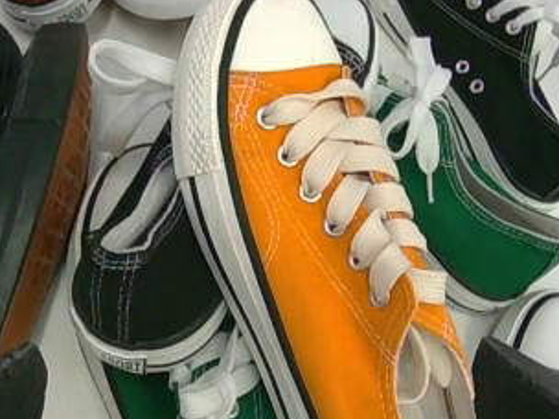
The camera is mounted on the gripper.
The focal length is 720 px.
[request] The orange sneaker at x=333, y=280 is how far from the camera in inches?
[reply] 11.2
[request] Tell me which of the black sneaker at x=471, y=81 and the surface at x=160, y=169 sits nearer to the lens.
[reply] surface at x=160, y=169
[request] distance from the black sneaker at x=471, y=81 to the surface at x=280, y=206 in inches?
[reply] 9.7
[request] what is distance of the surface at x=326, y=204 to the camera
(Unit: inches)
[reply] 11.4
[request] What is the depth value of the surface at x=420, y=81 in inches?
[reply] 15.6
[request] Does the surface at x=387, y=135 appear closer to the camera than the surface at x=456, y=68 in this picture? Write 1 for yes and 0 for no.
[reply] 1
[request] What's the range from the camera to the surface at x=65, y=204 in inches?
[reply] 13.1
